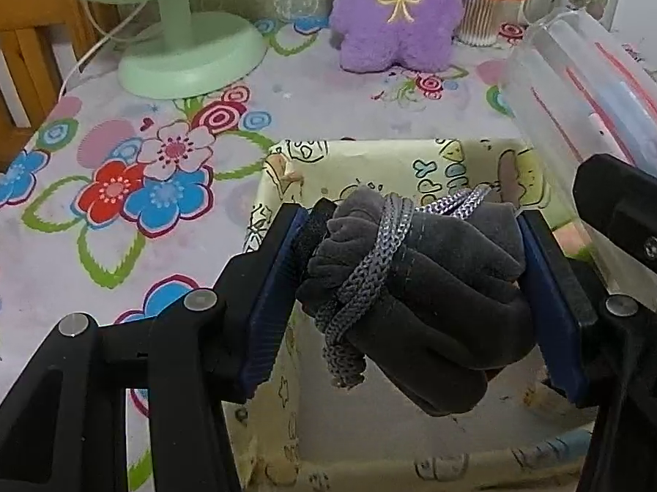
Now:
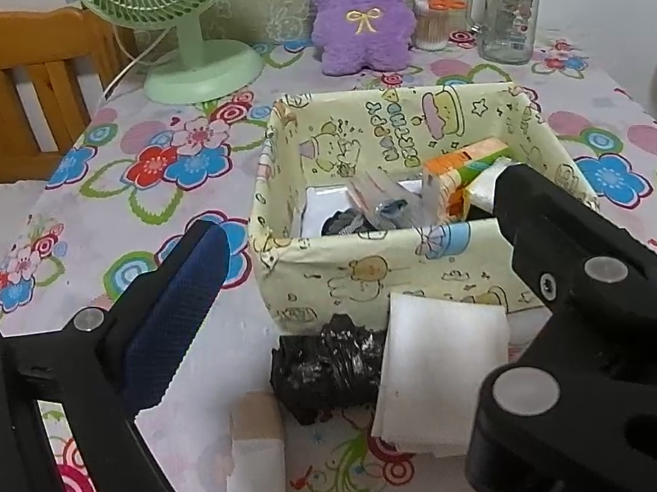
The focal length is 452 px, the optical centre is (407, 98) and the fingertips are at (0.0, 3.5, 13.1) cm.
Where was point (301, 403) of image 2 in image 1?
out of view
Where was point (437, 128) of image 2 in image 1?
[514, 197]
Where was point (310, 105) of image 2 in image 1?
[326, 160]
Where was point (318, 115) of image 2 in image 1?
[337, 174]
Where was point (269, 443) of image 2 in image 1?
out of view
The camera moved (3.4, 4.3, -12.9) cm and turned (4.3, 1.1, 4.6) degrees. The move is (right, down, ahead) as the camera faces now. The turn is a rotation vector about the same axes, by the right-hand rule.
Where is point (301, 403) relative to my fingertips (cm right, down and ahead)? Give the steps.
In image 1: out of view, so can't triangulate
Depth by eye ≈ 20.3 cm
Right of the camera ≈ -5.9 cm
Down from the camera ≈ 16.8 cm
From the fingertips = (right, down, depth) - fingertips = (-5.9, 16.8, 20.3) - (0.0, 3.5, 13.1) = (-5.9, 13.3, 7.2) cm
Would the fingertips close on that exact spot? no
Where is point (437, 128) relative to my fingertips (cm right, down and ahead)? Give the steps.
In image 1: (514, 197)
Lens distortion: small
Without the rotation = (514, 197) rotated by (-4.3, -1.1, -4.6) degrees = (516, 224)
Shift in y = 224 - 128 = 96 px
Pixels from centre = 224 - 98 = 126 px
Depth = (focal length * move down - pixels from centre * move ahead) / shift = (452 * 4.3 - 126 * (-12.9)) / 96 = (1943.6 - (-1625.4)) / 96 = 3569 / 96 = 37.2 cm
Right of the camera = (x - centre x) * depth / focal length = (437 - 407) * 37.2 / 452 = 2.5 cm
Down from the camera = (y - centre y) * depth / focal length = (128 - 98) * 37.2 / 452 = 2.5 cm
From the fingertips = (right, down, depth) - fingertips = (2.5, 2.5, 37.2) - (0.0, 3.5, 13.1) = (2.5, -1.0, 24.1) cm
Would the fingertips close on that exact spot? no
